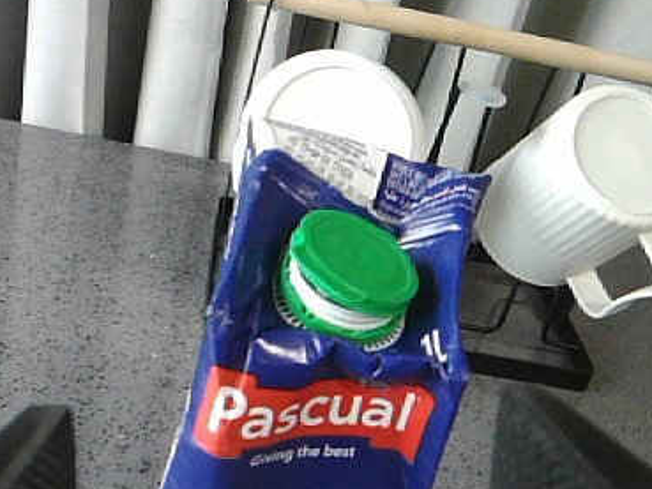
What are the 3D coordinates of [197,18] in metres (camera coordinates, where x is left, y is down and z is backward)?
(0.088, -0.155, -0.590)

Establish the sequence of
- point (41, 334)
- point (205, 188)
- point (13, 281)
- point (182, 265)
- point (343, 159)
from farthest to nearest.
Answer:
point (205, 188) > point (182, 265) > point (13, 281) > point (41, 334) > point (343, 159)

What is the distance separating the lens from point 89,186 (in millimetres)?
577

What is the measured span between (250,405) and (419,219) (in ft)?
0.218

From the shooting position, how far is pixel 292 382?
0.181 m

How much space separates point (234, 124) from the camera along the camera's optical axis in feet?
2.102

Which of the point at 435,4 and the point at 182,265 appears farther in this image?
the point at 435,4

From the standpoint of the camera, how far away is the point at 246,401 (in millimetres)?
180

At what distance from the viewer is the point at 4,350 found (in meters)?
0.423

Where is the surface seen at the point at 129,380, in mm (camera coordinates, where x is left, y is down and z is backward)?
(96, 67, -425)

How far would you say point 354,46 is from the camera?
60.0 centimetres

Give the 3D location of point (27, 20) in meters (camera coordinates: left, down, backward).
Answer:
(0.222, -0.167, -0.641)

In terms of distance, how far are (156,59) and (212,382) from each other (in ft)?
1.552

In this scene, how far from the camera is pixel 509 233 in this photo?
467 millimetres

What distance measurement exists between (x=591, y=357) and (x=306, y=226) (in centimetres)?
39.9

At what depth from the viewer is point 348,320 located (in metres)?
0.187

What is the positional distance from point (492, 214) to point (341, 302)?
31.3 cm

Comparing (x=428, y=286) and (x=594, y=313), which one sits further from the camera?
(x=594, y=313)

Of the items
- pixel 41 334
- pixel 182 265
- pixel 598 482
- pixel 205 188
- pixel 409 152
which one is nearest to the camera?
pixel 598 482

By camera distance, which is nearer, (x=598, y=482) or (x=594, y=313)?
(x=598, y=482)

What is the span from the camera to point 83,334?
0.447 meters

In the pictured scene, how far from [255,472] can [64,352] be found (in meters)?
0.268

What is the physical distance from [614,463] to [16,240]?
465 millimetres
